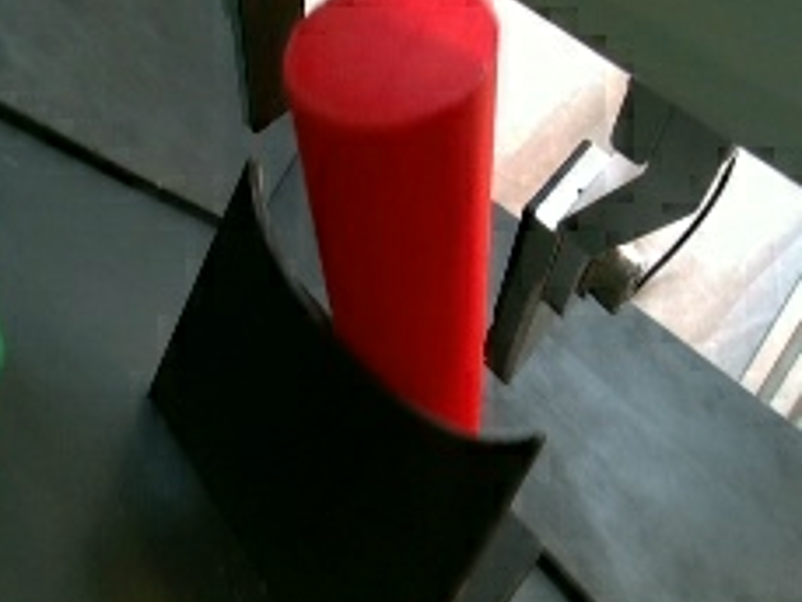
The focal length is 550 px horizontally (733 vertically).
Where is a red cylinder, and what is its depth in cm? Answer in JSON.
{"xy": [390, 82], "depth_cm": 11.7}
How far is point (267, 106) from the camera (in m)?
0.150
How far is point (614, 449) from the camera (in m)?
0.369
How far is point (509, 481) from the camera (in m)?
0.130
